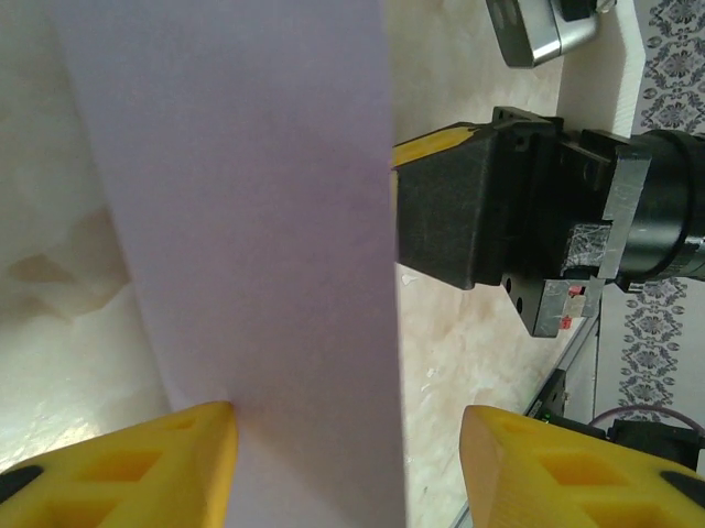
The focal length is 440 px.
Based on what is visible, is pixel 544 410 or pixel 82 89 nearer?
pixel 82 89

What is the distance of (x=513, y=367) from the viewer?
1.312 feet

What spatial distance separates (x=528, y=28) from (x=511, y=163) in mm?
44

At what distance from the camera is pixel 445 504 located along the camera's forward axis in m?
0.319

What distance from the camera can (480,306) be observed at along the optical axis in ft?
1.070

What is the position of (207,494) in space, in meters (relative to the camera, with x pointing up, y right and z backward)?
(-0.041, -0.025, -0.078)

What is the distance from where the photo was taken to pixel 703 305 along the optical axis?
588mm

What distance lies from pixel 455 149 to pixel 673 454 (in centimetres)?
37.6

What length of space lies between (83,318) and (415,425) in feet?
0.688

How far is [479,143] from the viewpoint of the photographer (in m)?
0.148

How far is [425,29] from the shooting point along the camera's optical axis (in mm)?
231

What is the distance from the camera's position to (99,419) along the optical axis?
0.417 ft

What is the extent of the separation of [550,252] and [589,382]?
0.656 m

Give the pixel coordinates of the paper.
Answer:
[253,220]

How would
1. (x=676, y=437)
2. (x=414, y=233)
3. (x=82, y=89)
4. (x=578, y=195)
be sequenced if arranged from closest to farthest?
(x=82, y=89)
(x=578, y=195)
(x=414, y=233)
(x=676, y=437)

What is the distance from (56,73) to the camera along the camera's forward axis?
0.110 m

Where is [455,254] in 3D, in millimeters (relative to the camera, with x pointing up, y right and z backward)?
(5, 42, -164)

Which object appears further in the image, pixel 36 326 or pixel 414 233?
pixel 414 233
